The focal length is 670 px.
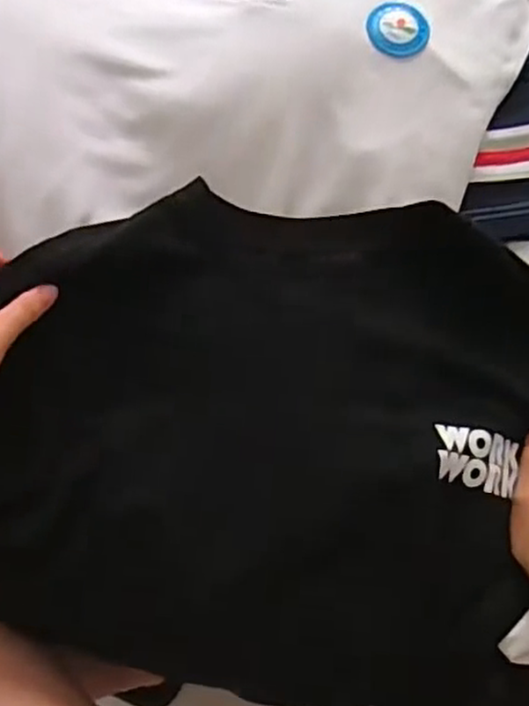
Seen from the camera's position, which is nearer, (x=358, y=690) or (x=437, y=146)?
(x=358, y=690)

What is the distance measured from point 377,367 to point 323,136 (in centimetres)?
18.4

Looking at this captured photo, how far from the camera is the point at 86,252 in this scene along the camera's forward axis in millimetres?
492

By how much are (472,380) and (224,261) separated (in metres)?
0.20

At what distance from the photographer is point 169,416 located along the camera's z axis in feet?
1.66

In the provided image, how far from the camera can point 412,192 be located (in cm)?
54.5

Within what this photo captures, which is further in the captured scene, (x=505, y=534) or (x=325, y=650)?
(x=505, y=534)

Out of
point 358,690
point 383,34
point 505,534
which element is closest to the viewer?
point 358,690

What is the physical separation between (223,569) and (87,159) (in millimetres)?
320

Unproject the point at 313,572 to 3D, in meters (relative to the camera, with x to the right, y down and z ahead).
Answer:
(0.036, 0.162, 0.477)

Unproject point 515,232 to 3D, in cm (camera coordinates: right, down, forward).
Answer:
(19.0, -8.7, 54.4)

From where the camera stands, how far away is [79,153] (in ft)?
1.68

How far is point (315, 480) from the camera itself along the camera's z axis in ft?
1.61

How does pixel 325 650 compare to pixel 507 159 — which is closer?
pixel 325 650

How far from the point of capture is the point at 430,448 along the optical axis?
48.9cm

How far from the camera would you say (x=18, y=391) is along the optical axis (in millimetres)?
488

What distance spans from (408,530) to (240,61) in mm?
375

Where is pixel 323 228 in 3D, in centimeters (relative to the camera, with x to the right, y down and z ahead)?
(4.2, -8.7, 51.4)

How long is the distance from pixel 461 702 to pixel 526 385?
0.808 ft

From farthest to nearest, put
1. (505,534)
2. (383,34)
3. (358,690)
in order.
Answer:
(383,34)
(505,534)
(358,690)

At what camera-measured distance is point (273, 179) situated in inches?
21.26

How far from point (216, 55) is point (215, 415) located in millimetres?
274

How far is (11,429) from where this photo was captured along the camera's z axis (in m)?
0.49
